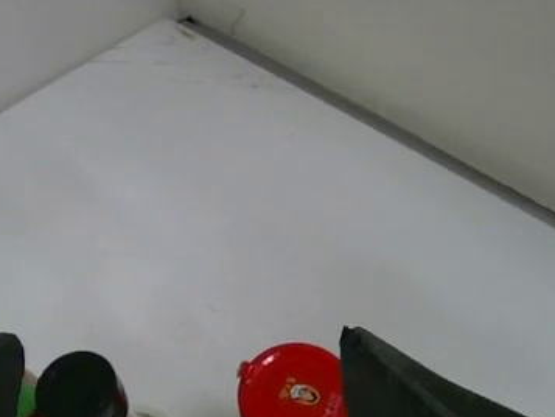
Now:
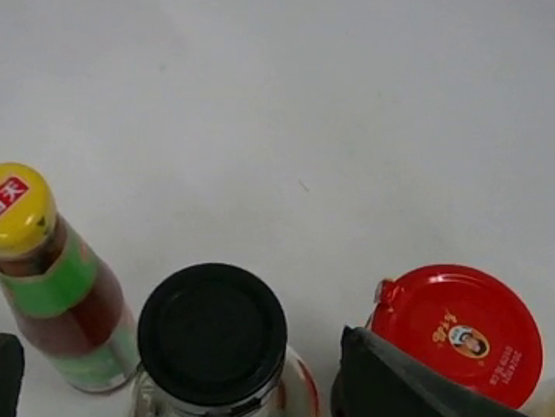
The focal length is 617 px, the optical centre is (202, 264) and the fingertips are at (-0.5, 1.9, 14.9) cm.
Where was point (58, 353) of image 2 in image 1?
out of view
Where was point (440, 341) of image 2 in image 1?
[285, 397]
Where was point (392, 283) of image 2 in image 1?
[248, 363]
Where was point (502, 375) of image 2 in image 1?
[330, 413]
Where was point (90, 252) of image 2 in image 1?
[34, 379]
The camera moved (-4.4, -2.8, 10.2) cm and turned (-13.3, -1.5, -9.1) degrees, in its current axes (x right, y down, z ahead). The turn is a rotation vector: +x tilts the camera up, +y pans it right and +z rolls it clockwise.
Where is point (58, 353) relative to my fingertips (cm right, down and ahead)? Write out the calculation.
Same point in image 1: out of view, so can't triangulate
Estimated depth ≈ 29.4 cm
Right of the camera = (x - centre x) · depth / focal length = (58 - 202) · 29.4 / 617 = -6.9 cm
Down from the camera = (y - centre y) · depth / focal length = (353 - 264) · 29.4 / 617 = 4.2 cm
Offset = (right, down, depth) - fingertips = (-6.9, 4.2, 29.4) - (-0.5, 1.9, 14.9) = (-6.4, 2.3, 14.5) cm
If I closed now, would that point be between the fingertips? no
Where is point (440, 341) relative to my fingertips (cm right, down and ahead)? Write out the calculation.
Same point in image 1: (285, 397)
Lens distortion: small
Corrected for the turn = (285, 397) rotated by (13.3, 1.5, 9.1) degrees = (289, 265)
Shift in x = 289 - 440 = -151 px
Pixels from centre = 289 - 202 = 87 px
Depth = (focal length · move right - pixels from centre · move ahead) / shift = (617 · (-4.4) - 87 · 10.2) / (-151) = (-2714.8 - 887.4) / (-151) = -3602.2 / (-151) = 23.9 cm
Right of the camera = (x - centre x) · depth / focal length = (440 - 202) · 23.9 / 617 = 9.2 cm
Down from the camera = (y - centre y) · depth / focal length = (341 - 264) · 23.9 / 617 = 3.0 cm
Offset = (right, down, depth) - fingertips = (9.2, 3.0, 23.9) - (-0.5, 1.9, 14.9) = (9.7, 1.1, 9.0) cm
If I closed now, would that point be between the fingertips? no
